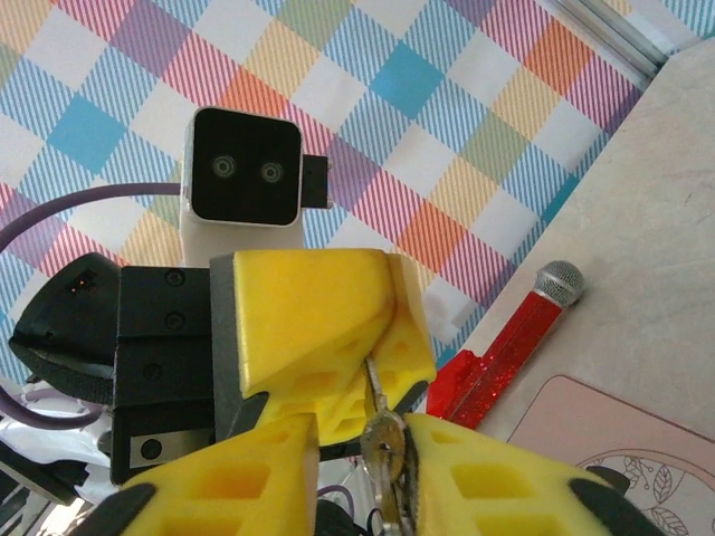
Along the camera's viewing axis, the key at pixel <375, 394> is 9.2 centimeters out.
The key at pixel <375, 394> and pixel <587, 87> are 78.6 centimeters apart.
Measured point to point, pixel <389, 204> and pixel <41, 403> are 51.1 centimeters apart.
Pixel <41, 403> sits 36.3 centimeters from the camera.
